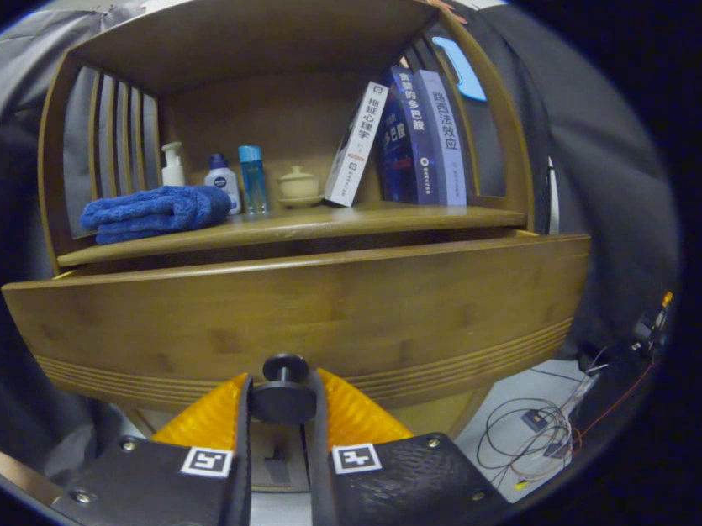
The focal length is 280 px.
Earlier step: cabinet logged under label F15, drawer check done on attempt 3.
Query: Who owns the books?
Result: The photo can't show who owns the books.
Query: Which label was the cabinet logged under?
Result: Label F15
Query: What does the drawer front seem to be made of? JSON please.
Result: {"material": "wood or bamboo"}
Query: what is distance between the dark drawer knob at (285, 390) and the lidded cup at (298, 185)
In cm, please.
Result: 38.6 cm
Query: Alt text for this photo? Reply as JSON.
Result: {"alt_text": "A gripper in front of a wooden cabinet with a shelf of books, bottles, a towel and a lidded cup"}
